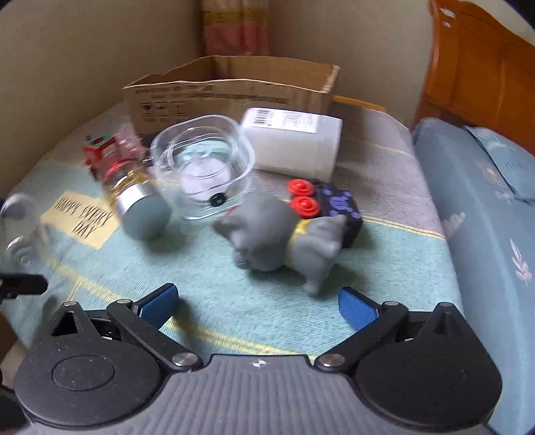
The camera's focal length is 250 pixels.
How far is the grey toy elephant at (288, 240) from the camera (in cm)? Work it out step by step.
Physical span ≈ 6.7 cm
Opposite edges: (224, 215), (335, 258)
Apparent span = sqrt((335 - 224)^2 + (258 - 215)^2) = 119 px
Distance = focal length * physical span / apparent span = 250 * 6.7 / 119 = 14.1 cm
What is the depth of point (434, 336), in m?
0.058
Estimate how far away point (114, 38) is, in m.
0.385
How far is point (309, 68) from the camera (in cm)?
37.8
